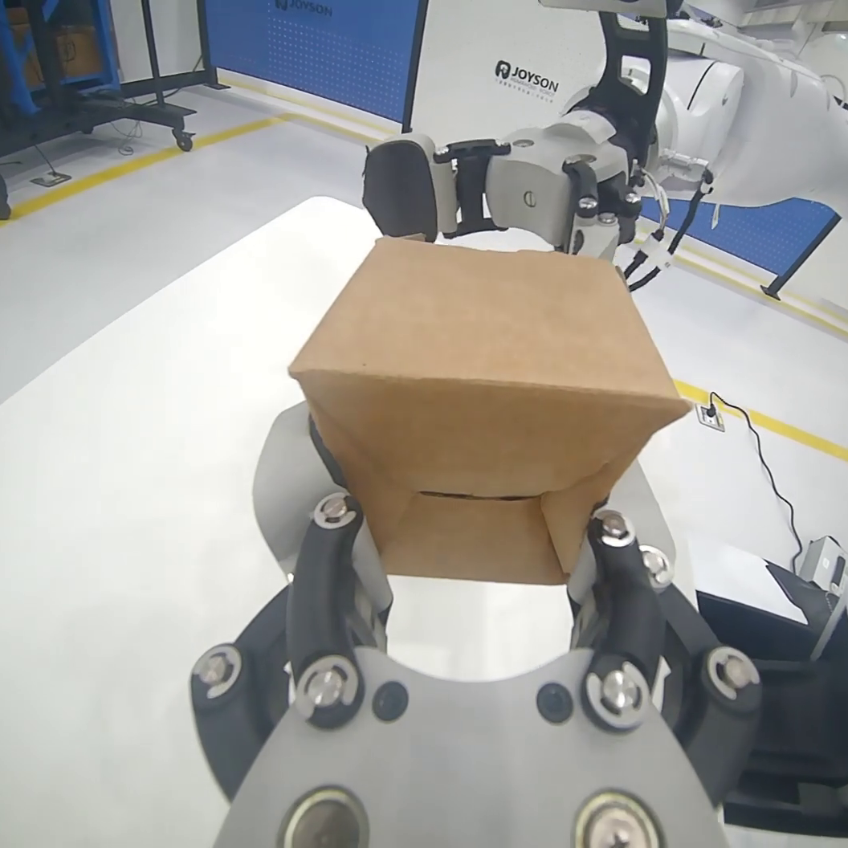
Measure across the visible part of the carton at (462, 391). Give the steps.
True span ≈ 8.1 cm
Edge pixels: (336, 299), (605, 495)
Span in pixels = √((605 - 336)² + (495 - 299)²) = 333 px
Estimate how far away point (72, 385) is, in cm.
28.9
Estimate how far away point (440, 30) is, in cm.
217.8
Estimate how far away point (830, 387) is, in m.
2.13
